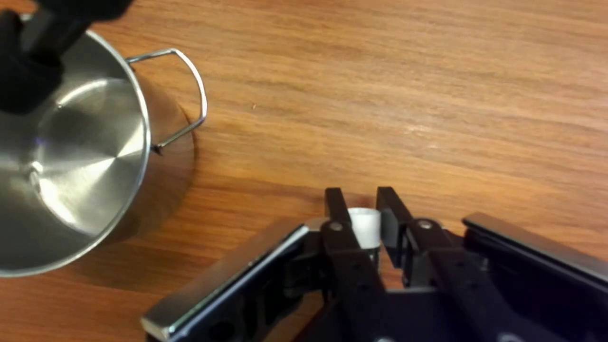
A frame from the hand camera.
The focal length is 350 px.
Input: Give me the depth of the point at [169, 44]. No need to be exact.
Output: Somewhere near 199 millimetres.
Input: How far does the point at [29, 129] lie from the point of view of this shot? No need to be exact.
Output: It's about 187 millimetres away.
Input: how far the point at [353, 302] from the point at [169, 44]
No need to be exact.
Output: ~180 millimetres
